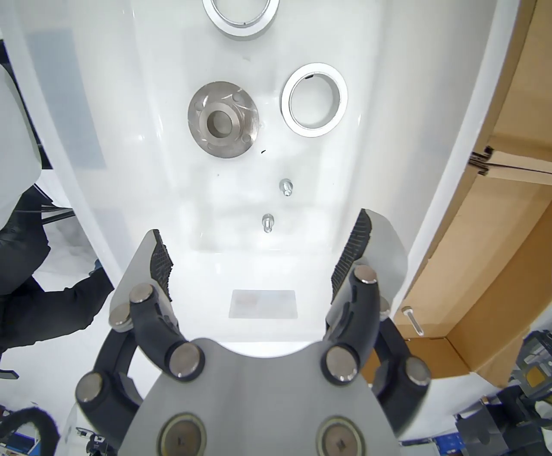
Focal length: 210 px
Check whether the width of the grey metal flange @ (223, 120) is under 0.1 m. Yes.
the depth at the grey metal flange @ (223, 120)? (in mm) ~150 mm.
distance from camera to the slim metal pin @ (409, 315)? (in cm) ~28.8 cm.
